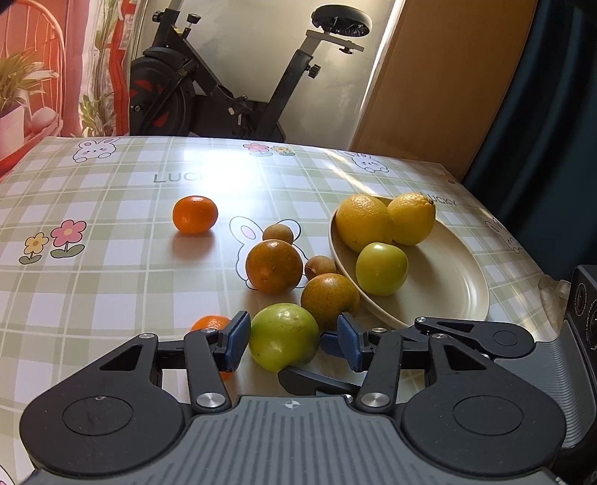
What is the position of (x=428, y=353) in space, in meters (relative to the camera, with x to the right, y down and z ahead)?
(0.048, 0.036, 0.086)

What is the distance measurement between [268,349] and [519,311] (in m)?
0.336

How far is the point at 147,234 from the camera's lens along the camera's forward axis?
22.6cm

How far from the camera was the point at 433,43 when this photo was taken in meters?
0.430

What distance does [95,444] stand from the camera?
0.120 ft

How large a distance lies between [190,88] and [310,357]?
42.35 inches

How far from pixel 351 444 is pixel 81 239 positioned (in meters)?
0.260

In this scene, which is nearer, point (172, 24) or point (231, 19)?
point (172, 24)

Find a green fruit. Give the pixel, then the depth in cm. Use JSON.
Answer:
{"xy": [284, 338], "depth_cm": 13.9}

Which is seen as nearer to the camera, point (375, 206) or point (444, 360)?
point (444, 360)

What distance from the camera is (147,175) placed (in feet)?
0.949

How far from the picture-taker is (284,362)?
139mm

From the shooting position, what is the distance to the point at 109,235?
0.697ft

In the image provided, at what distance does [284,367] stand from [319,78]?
1.268 m

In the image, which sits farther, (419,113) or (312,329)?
(419,113)

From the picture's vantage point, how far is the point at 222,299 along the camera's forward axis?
0.201 metres

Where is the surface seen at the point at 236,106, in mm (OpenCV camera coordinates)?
(-173, -430, 745)

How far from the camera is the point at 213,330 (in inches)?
4.09
